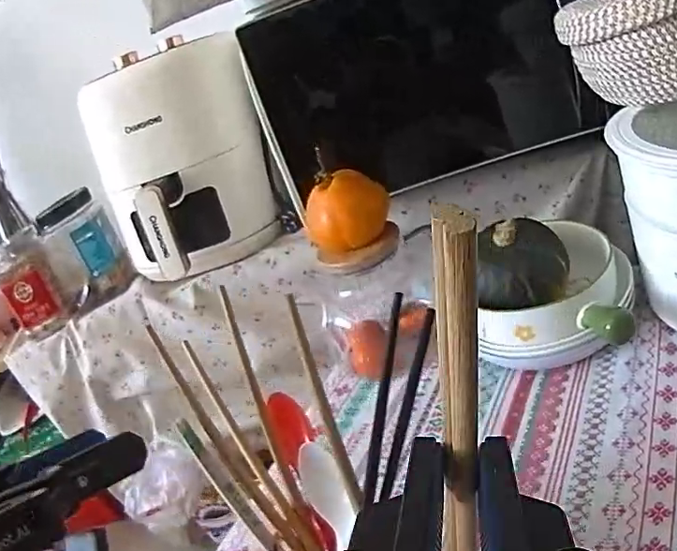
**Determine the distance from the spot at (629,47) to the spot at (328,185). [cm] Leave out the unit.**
29.0

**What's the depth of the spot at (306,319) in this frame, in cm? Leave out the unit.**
74.9

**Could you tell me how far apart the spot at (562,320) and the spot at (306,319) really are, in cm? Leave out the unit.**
38.3

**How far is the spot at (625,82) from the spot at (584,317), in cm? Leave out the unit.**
21.0

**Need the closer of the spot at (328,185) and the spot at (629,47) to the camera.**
spot at (629,47)

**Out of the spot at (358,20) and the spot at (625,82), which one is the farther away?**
spot at (358,20)

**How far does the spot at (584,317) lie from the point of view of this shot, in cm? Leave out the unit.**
43.0

